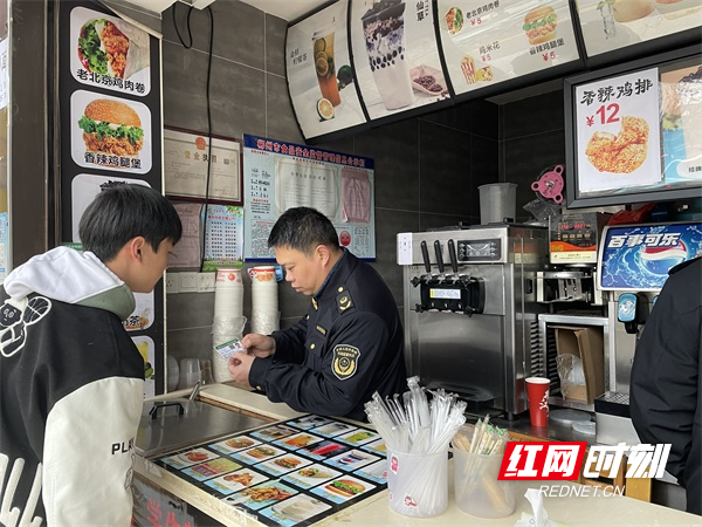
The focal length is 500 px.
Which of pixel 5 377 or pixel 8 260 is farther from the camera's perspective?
pixel 8 260

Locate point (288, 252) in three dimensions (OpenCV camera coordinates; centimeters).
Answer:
(-25, -5, 204)

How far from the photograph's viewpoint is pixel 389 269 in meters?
3.89

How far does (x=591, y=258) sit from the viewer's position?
233 centimetres

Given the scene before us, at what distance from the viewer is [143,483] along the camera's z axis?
1512 mm

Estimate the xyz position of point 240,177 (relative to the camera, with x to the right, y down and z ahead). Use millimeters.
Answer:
(-667, -519, 3031)

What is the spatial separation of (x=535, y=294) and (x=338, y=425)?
141 centimetres

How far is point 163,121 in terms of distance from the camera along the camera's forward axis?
2604 mm

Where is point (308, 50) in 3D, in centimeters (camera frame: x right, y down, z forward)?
(-27, -133, 316)

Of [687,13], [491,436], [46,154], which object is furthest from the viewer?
[46,154]

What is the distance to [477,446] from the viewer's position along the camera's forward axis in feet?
3.49

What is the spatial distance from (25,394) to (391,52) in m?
2.38

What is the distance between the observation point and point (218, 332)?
280 cm

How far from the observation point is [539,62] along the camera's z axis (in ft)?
7.21

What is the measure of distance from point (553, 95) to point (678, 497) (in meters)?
3.55

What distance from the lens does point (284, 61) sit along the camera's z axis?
329 cm

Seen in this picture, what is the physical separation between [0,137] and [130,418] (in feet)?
5.83

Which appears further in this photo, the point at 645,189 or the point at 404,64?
the point at 404,64

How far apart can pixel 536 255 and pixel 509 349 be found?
519 mm

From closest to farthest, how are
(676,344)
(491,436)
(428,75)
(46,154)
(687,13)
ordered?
(491,436)
(676,344)
(687,13)
(46,154)
(428,75)

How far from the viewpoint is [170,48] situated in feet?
9.03

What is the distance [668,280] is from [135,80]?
2397 millimetres

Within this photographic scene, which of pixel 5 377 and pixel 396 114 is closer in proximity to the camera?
pixel 5 377
